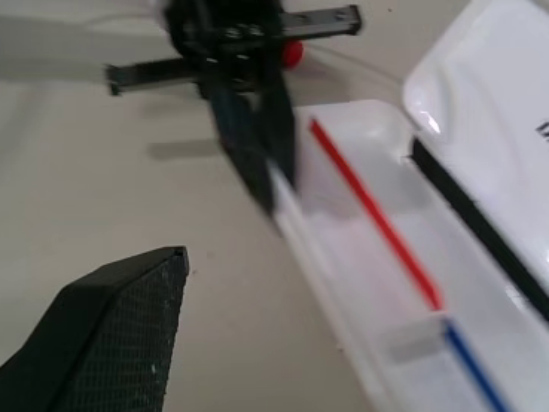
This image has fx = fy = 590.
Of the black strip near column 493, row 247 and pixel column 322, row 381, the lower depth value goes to pixel column 322, row 381.
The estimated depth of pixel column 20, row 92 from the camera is 32.6 cm.
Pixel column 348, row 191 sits 28.7 cm from the camera.
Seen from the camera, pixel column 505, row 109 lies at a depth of 25.9 cm.
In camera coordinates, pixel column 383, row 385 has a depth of 20.8 cm.
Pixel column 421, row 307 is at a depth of 23.9 cm.
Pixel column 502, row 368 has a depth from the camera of 21.9 cm.
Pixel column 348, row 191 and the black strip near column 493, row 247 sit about 7.5 cm from each other.
